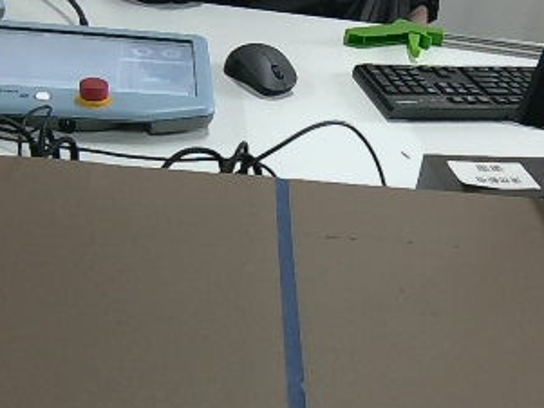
Compute the depth of the point at (239, 390) in camera coordinates. Give it in centimeters. -> The estimated depth of the point at (239, 390) from the camera is 45.5 centimeters.
Compute the depth of the point at (174, 194) in camera coordinates. Give it in centimeters. -> The estimated depth of the point at (174, 194) from the camera is 61.4 centimeters.
Compute the depth of the point at (252, 65) in camera coordinates. Give it in centimeters. -> The estimated depth of the point at (252, 65) from the camera is 103.6 centimeters.
Compute the depth of the point at (503, 120) in camera coordinates. Give it in centimeters. -> The estimated depth of the point at (503, 120) from the camera is 105.3 centimeters.
Compute the depth of the point at (515, 150) in camera coordinates. Give it in centimeters. -> The estimated depth of the point at (515, 150) from the camera is 98.1 centimeters.
Compute the depth of the point at (127, 37) in camera coordinates. Give it in centimeters. -> The estimated depth of the point at (127, 37) from the camera is 104.6 centimeters.
distance from camera to the point at (510, 120)? Give it in centimeters. -> The point at (510, 120) lies at roughly 105.6 centimeters from the camera.
